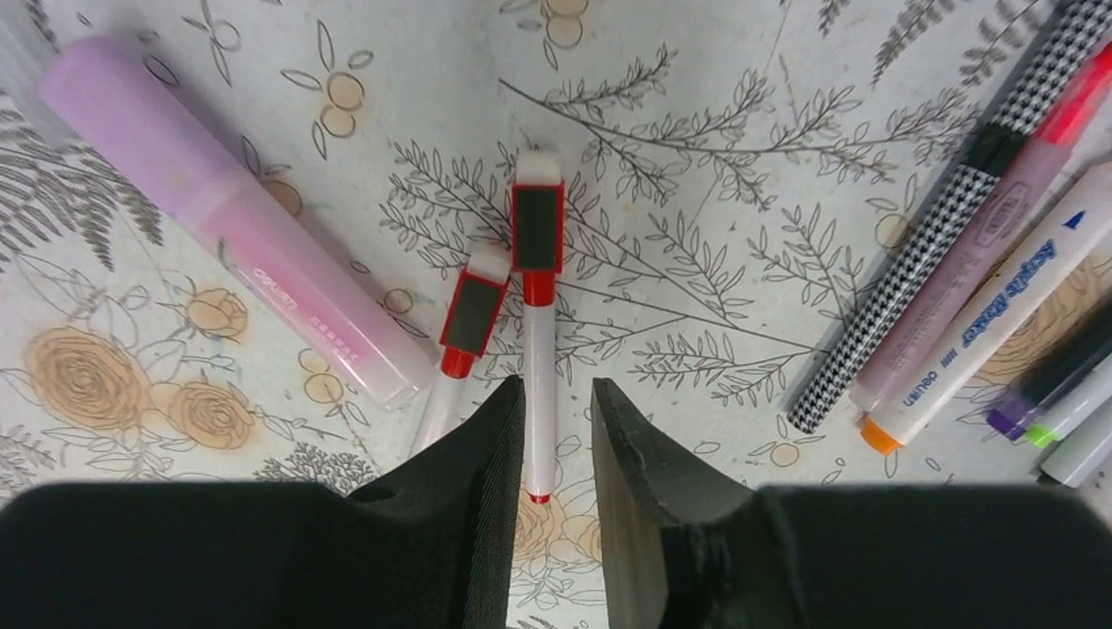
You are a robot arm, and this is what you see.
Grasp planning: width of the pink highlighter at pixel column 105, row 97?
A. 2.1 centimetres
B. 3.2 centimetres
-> A
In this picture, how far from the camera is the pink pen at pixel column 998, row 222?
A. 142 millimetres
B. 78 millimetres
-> A
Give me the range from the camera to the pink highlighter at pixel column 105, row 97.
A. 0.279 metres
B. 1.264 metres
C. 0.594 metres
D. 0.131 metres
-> D
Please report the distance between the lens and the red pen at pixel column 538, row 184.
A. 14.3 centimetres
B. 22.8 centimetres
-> A
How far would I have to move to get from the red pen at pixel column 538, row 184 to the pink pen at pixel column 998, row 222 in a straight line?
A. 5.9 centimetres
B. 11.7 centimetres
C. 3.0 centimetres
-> B
